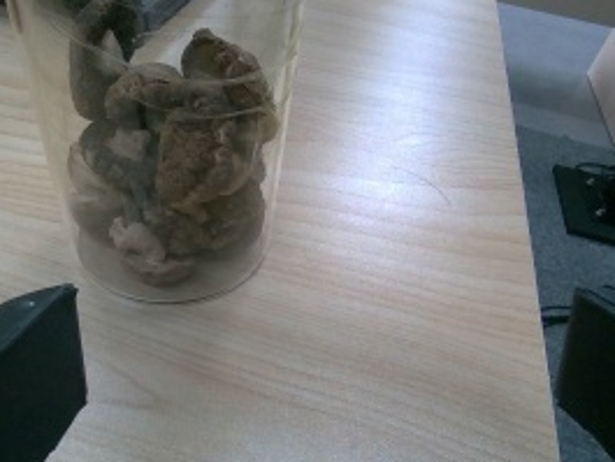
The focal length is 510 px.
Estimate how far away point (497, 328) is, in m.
0.16
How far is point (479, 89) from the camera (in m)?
0.27
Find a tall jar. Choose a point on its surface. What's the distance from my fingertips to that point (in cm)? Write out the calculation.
Where the fingertips would meet: at (316, 307), depth ≈ 11.2 cm
Tall jar: at (161, 66), depth ≈ 10.2 cm
Forward = object depth − fingertip depth = 10.2 − 11.2 = -1.0 cm
Right of the fingertips ≈ -3.2 cm
Down from the fingertips ≈ -5.0 cm
Distance = √(forward² + right² + down²) = √((-1.0)² + (-3.2)² + (-5.0)²) = 6.0 cm
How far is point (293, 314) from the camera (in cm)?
15.1
